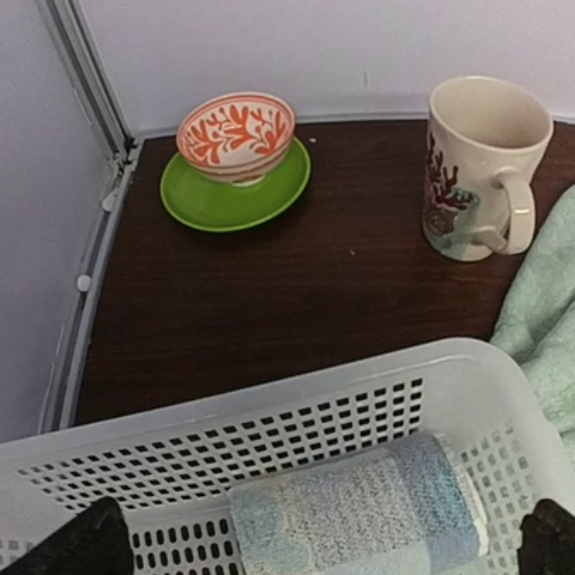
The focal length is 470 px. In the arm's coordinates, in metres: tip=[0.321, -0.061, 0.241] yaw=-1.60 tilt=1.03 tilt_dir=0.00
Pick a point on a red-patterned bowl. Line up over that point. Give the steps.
Red-patterned bowl: at (236, 137)
Spot straight below the gripper: (337, 558)
Error right in the picture ~ -0.102 m
Error up in the picture ~ 0.387 m
Picture right, in the arm's axes = (cos(yaw), sin(yaw)) = (cos(-1.60), sin(-1.60)) = (-0.029, -1.000)
Picture up, in the arm's axes = (-sin(yaw), cos(yaw)) = (1.000, -0.029)
Move = error right * picture right + error up * picture up = -0.102 * (-0.029, -1.000) + 0.387 * (1.000, -0.029) = (0.390, 0.091) m
Goal = tip + move = (0.321, -0.061) + (0.390, 0.091) = (0.711, 0.030) m
Distance to move = sqrt(0.390**2 + 0.091**2) = 0.400 m
Lined up already (within 0.02 m)? 0.400 >= 0.02, so no
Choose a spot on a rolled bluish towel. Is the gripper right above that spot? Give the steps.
Rolled bluish towel: at (350, 520)
Spot straight below the gripper: (337, 558)
Error right in the picture ~ 0.006 m
Error up in the picture ~ 0.022 m
Picture right, in the arm's axes = (cos(yaw), sin(yaw)) = (cos(-1.60), sin(-1.60)) = (-0.029, -1.000)
Picture up, in the arm's axes = (-sin(yaw), cos(yaw)) = (1.000, -0.029)
Move = error right * picture right + error up * picture up = 0.006 * (-0.029, -1.000) + 0.022 * (1.000, -0.029) = (0.022, -0.007) m
Goal = tip + move = (0.321, -0.061) + (0.022, -0.007) = (0.343, -0.068) m
Distance to move = sqrt(0.022**2 + (-0.007)**2) = 0.023 m
Lined up (within 0.02 m)? 0.023 >= 0.02, so no
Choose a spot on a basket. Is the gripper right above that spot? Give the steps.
Basket: at (282, 384)
Spot straight below the gripper: (337, 558)
Error right in the picture ~ -0.028 m
Error up in the picture ~ 0.085 m
Picture right, in the arm's axes = (cos(yaw), sin(yaw)) = (cos(-1.60), sin(-1.60)) = (-0.029, -1.000)
Picture up, in the arm's axes = (-sin(yaw), cos(yaw)) = (1.000, -0.029)
Move = error right * picture right + error up * picture up = -0.028 * (-0.029, -1.000) + 0.085 * (1.000, -0.029) = (0.086, 0.026) m
Goal = tip + move = (0.321, -0.061) + (0.086, 0.026) = (0.407, -0.035) m
Distance to move = sqrt(0.086**2 + 0.026**2) = 0.090 m
Lined up (within 0.02 m)? 0.090 >= 0.02, so no
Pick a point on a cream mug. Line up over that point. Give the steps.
Cream mug: at (478, 167)
Spot straight below the gripper: (337, 558)
Error right in the picture ~ 0.098 m
Error up in the picture ~ 0.230 m
Picture right, in the arm's axes = (cos(yaw), sin(yaw)) = (cos(-1.60), sin(-1.60)) = (-0.029, -1.000)
Picture up, in the arm's axes = (-sin(yaw), cos(yaw)) = (1.000, -0.029)
Move = error right * picture right + error up * picture up = 0.098 * (-0.029, -1.000) + 0.230 * (1.000, -0.029) = (0.227, -0.105) m
Goal = tip + move = (0.321, -0.061) + (0.227, -0.105) = (0.548, -0.166) m
Distance to move = sqrt(0.227**2 + (-0.105)**2) = 0.250 m
Lined up already (within 0.02 m)? 0.250 >= 0.02, so no
